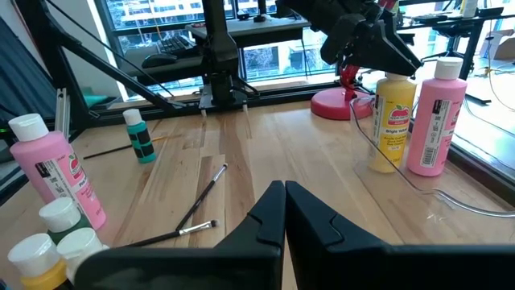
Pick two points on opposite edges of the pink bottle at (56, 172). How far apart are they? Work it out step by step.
Actual span: about 16.3 cm
Opposite edges: (19, 117), (95, 229)
Span in pixels = sqrt((95 - 19)^2 + (229 - 117)^2) = 135 px
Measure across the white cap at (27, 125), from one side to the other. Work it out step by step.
Actual span: about 2.9 cm
Opposite edges: (24, 115), (32, 140)
Span in pixels = sqrt((32 - 24)^2 + (140 - 115)^2) = 26 px
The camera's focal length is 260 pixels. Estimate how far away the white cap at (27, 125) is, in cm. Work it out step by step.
Depth = focal length * actual span / span in pixels = 260 * 2.9 / 26 = 29.0 cm
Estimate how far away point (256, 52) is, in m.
3.411
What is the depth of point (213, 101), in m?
0.682
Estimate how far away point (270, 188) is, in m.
0.094
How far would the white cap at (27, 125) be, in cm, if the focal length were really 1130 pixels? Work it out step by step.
Depth = focal length * actual span / span in pixels = 1130 * 2.9 / 26 = 126.0 cm
